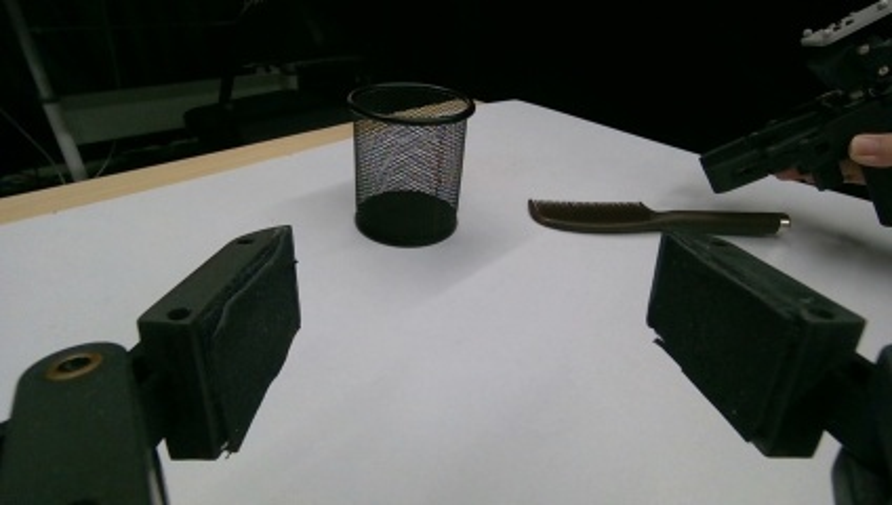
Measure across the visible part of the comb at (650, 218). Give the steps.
Physical size ≈ 22.3 cm
Opposite edges: (530, 215), (787, 222)
Size in the image = sqrt((787 - 530)^2 + (222 - 215)^2) = 257 px
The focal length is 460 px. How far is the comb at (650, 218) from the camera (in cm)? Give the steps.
Distance = focal length * physical size / size in the image = 460 * 22.3 / 257 = 39.9 cm
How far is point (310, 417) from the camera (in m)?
0.218
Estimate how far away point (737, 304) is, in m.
0.081
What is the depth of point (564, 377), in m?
0.250
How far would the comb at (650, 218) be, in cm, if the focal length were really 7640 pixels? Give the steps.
Distance = focal length * physical size / size in the image = 7640 * 22.3 / 257 = 662.9 cm
